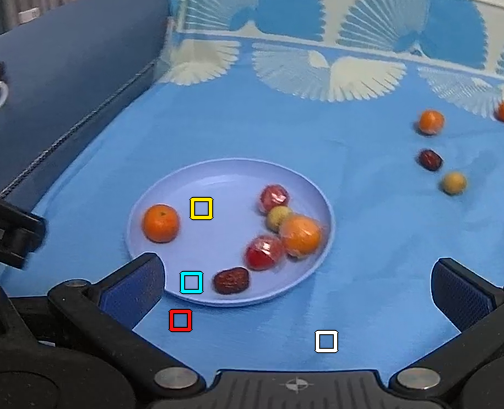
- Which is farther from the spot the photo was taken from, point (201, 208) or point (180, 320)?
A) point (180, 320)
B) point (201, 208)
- B)
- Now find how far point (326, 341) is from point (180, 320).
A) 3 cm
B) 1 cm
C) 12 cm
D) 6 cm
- C)
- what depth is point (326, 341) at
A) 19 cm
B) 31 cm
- B)
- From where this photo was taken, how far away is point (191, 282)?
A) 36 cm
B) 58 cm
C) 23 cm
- A)
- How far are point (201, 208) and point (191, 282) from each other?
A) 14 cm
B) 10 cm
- B)
